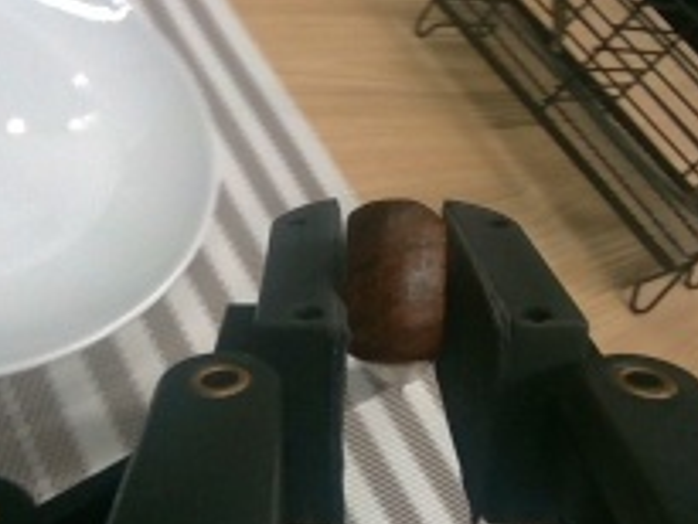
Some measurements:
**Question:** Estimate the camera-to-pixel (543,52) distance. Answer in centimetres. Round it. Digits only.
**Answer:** 49

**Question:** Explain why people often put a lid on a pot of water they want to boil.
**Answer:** A lid traps heat, so the water boils faster.

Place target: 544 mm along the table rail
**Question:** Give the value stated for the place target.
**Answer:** The place target is at 544 mm along the table rail.

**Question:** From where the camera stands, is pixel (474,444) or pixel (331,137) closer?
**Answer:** pixel (474,444)

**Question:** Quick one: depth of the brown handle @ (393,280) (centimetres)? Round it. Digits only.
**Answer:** 9

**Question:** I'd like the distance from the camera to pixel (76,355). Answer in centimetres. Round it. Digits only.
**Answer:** 21

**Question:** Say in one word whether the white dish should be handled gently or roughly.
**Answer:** Gently

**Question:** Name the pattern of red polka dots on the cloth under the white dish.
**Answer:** It has grey and white stripes, not red dots.

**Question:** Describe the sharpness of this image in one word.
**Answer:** Blurry

